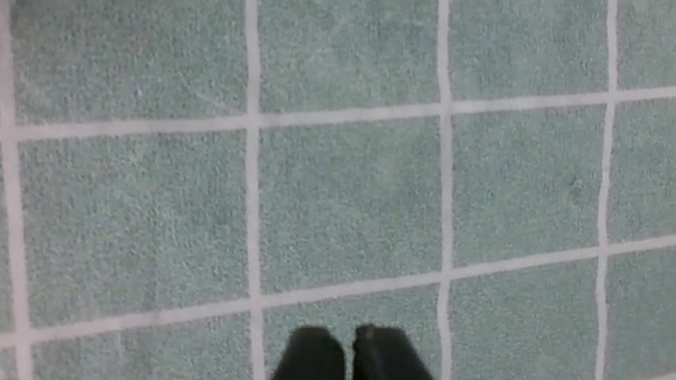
distance camera the spot at pixel [152, 326]
(Unit: centimetres)
19.0 centimeters
What's the camera's distance to the spot at pixel [192, 41] (centimetres)?
18.3 centimeters
How far is the spot at pixel [504, 106] from where the picture was taken (centimetres)?
21.8 centimeters
Identify whichever of the spot at pixel [592, 139] and the spot at pixel [267, 1] lies farther from the camera.
The spot at pixel [592, 139]
Depth of the spot at pixel [451, 277] from the viewer (centimetres)?
21.9 centimeters
Where along the depth axis is the spot at pixel [442, 30], counting from the camera (centimetres)?
20.8 centimeters
distance from the spot at pixel [451, 277] to the spot at pixel [152, 326] (centimetres)?
7.0 centimeters
